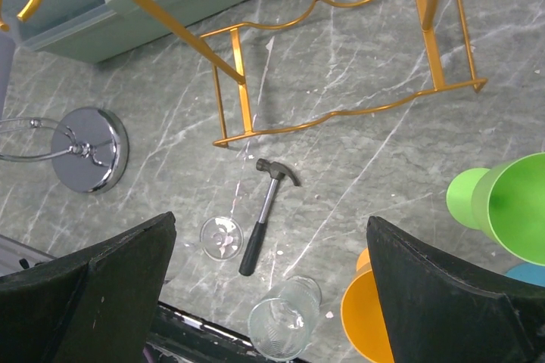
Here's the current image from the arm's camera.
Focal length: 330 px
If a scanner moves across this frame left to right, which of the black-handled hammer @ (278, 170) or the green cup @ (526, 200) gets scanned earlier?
the black-handled hammer
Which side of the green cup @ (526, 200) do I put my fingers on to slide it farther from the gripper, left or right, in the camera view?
left
